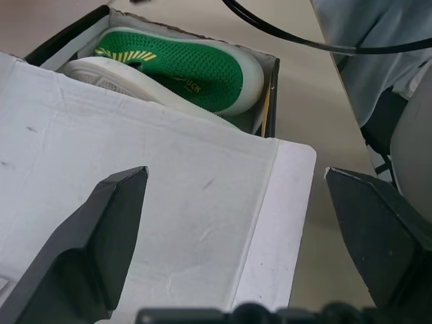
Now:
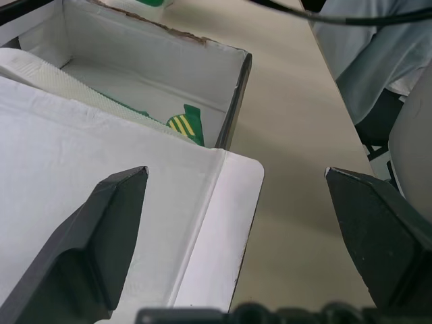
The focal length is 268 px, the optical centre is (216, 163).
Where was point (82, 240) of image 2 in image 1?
on the gripper
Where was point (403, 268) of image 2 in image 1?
on the gripper
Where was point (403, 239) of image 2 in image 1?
on the gripper
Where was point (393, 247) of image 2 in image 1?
on the gripper
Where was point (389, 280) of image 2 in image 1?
on the gripper
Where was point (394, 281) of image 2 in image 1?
on the gripper
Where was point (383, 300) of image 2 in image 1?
on the gripper
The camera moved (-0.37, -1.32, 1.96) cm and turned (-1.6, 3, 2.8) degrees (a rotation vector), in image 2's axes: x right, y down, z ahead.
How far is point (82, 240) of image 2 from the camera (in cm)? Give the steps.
Match in image 1: it moves with the camera, so can't triangulate
Depth ≈ 5.9 cm
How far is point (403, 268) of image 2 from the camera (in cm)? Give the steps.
Match in image 1: it moves with the camera, so can't triangulate
Depth ≈ 6.3 cm
